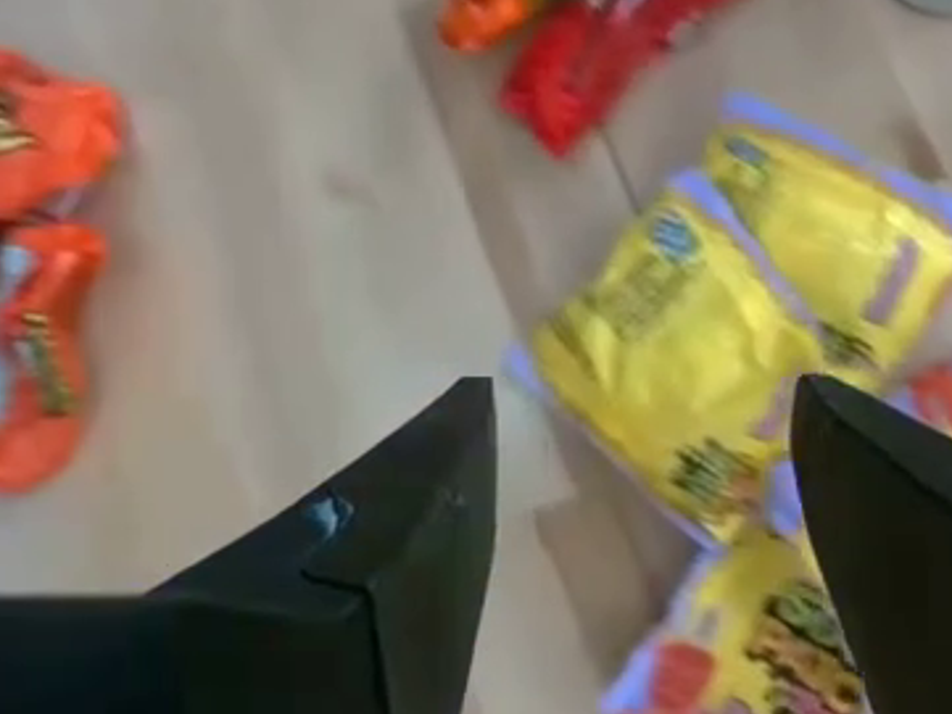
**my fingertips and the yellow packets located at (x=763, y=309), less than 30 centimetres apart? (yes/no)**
yes

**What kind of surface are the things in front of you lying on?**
They are lying on a pale, wood-look surface.

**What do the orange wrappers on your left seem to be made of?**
They seem to be made of thin, shiny plastic or foil.

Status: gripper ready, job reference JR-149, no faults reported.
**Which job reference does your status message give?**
Job reference JR-149

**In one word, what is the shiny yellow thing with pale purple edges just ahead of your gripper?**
Packet

